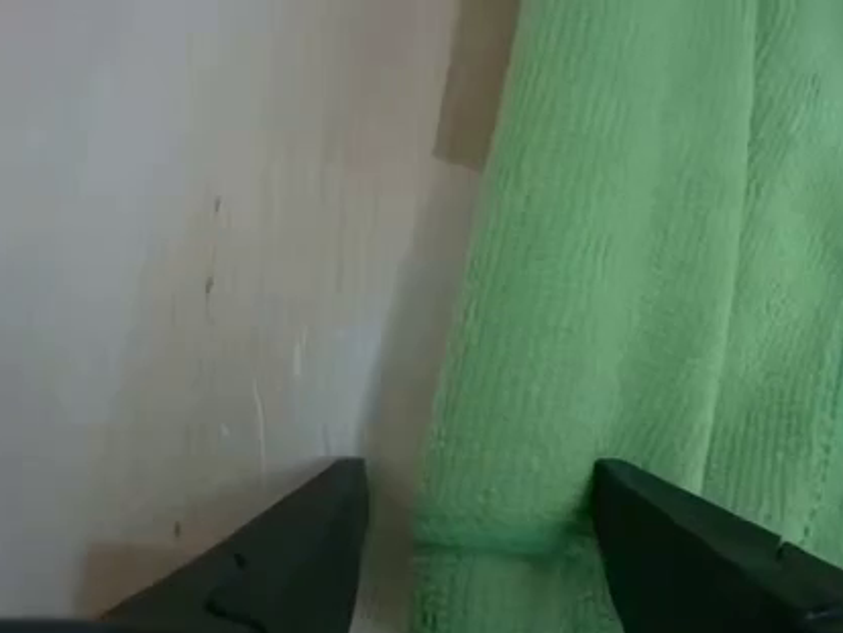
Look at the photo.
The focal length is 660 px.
Figure out the distance from the fingertips to the green towel located at (679,344). (in mm) Roughly is fine. Number only. 42
